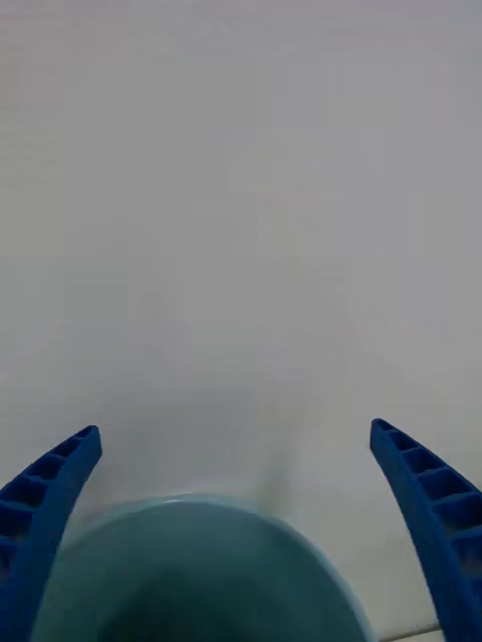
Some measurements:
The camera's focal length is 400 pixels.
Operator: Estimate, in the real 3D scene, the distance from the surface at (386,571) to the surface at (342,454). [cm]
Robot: 14 cm.
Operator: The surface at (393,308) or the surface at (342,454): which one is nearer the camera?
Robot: The surface at (393,308).
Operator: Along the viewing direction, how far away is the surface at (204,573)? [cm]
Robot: 23 cm.
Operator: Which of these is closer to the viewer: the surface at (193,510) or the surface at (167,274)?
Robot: The surface at (167,274).
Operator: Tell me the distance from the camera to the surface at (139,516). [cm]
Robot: 21 cm.
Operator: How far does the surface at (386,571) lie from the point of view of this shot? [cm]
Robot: 30 cm.
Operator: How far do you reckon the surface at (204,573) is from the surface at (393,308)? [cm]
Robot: 19 cm.
